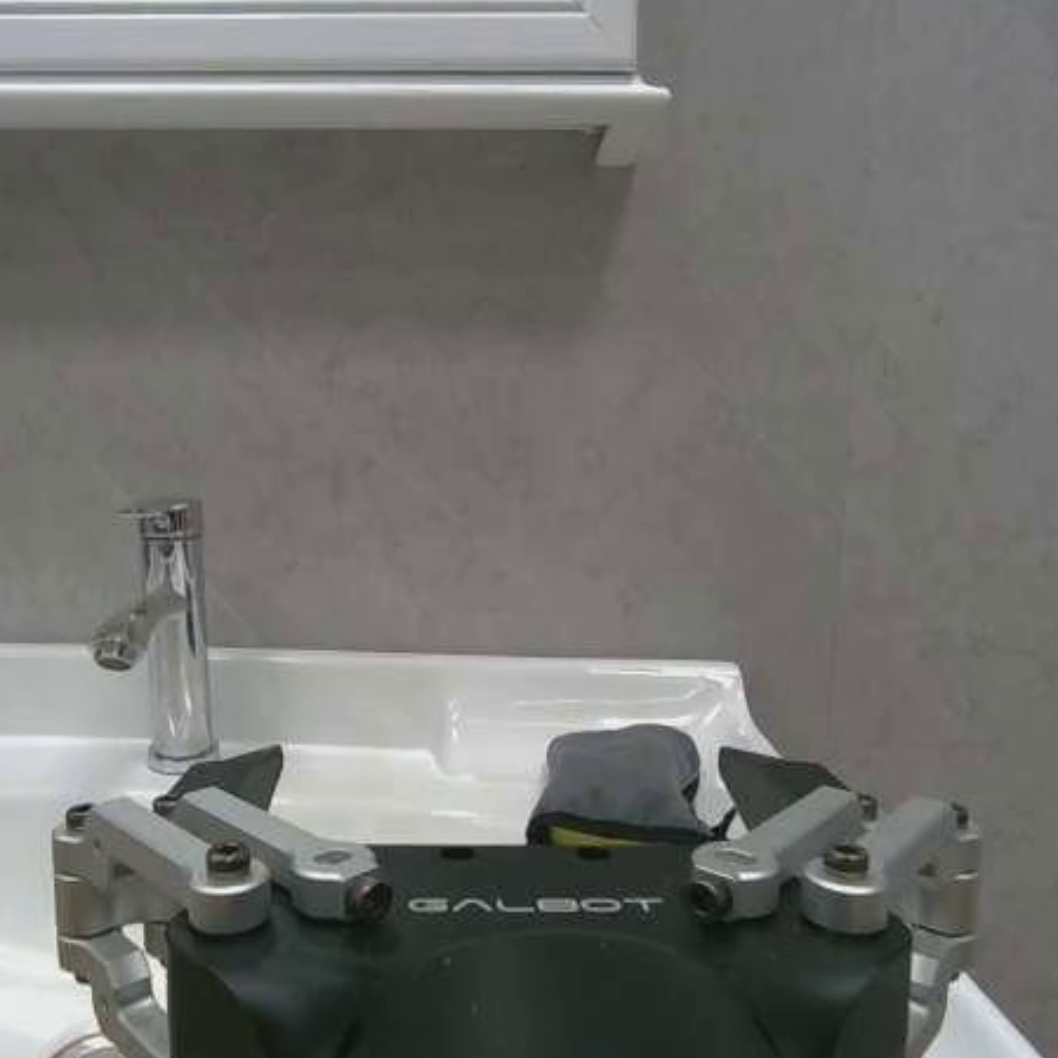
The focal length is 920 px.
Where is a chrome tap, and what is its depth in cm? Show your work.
Position in the image: (173, 529)
Edges: (141, 506), (157, 772)
Apparent span = √((157 - 141)² + (772 - 506)²) = 266 px
True span ≈ 19.2 cm
Depth = focal length × true span / apparent span = 920 × 19.2 / 266 = 66.4 cm
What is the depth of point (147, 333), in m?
0.687
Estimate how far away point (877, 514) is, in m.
0.684
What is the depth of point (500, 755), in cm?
65.0
